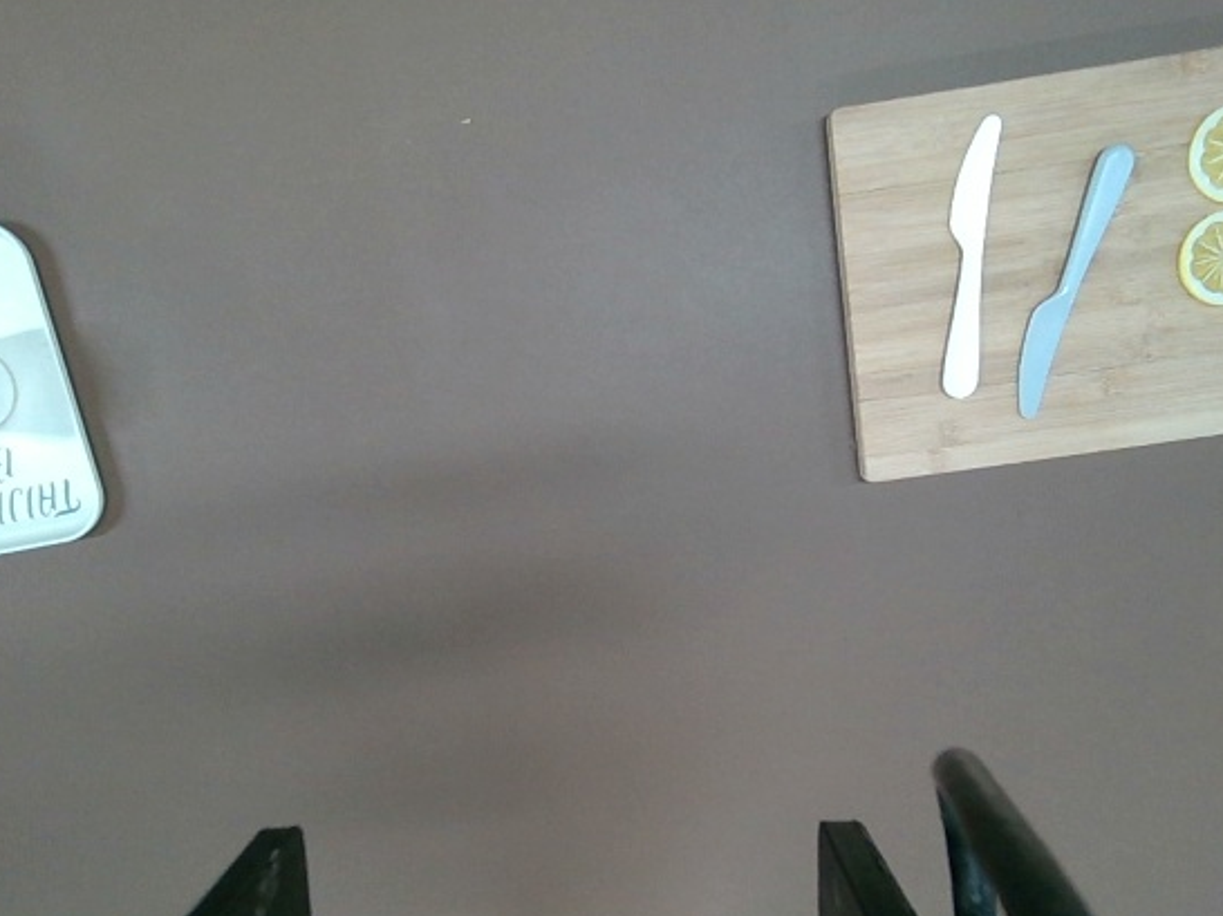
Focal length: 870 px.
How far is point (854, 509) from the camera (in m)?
0.598
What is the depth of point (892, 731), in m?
0.629
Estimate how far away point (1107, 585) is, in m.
0.604
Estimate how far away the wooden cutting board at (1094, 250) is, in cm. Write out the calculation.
Real span ≈ 24.0 cm
Opposite edges: (1069, 71), (1122, 446)
Span in pixels = √((1122 - 1069)² + (446 - 71)²) = 379 px
Depth = focal length × real span / span in pixels = 870 × 24.0 / 379 = 55.1 cm
